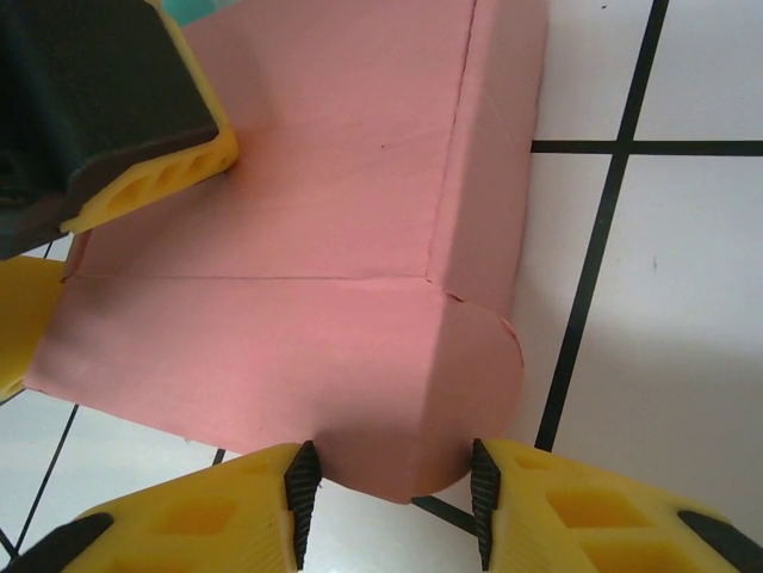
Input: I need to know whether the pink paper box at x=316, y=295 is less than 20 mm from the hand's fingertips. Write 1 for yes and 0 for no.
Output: 0
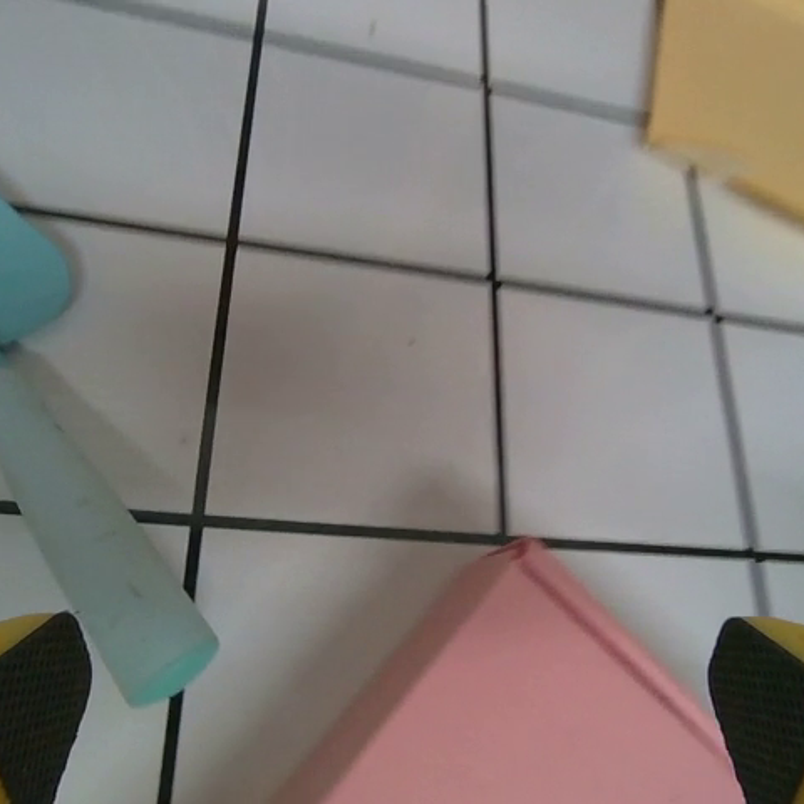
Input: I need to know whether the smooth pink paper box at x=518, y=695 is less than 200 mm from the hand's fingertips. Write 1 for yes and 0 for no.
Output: 1
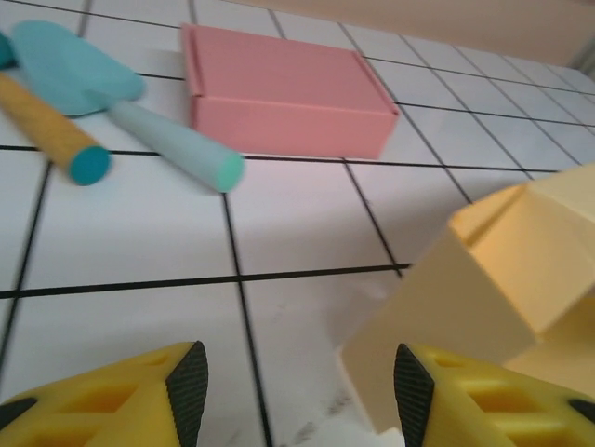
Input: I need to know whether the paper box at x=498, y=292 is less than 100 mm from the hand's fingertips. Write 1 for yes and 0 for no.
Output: 1
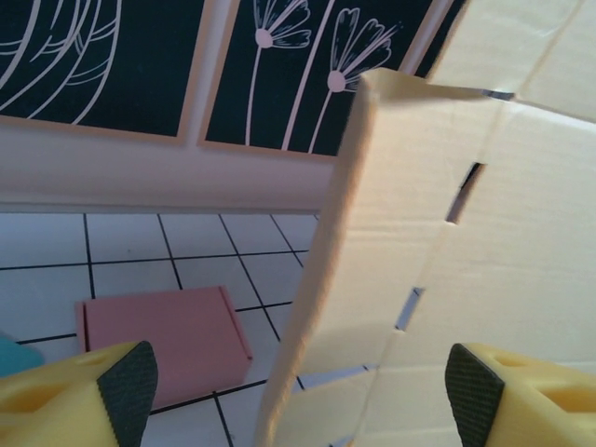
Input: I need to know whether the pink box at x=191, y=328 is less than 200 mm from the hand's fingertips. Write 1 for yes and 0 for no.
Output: 0
